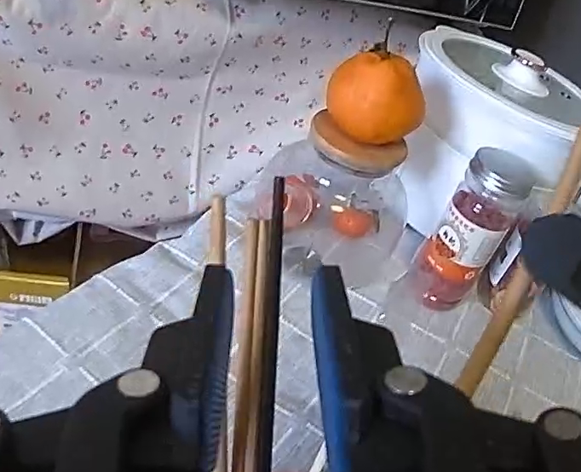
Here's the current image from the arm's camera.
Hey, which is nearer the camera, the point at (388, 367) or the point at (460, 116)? the point at (388, 367)
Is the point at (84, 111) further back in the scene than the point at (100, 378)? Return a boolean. true
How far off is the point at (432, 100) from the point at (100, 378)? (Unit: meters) 0.38 meters
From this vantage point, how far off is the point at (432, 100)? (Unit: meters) 0.48 meters
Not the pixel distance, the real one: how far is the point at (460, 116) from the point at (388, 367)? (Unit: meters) 0.41 meters
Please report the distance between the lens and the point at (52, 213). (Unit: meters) 0.54 meters
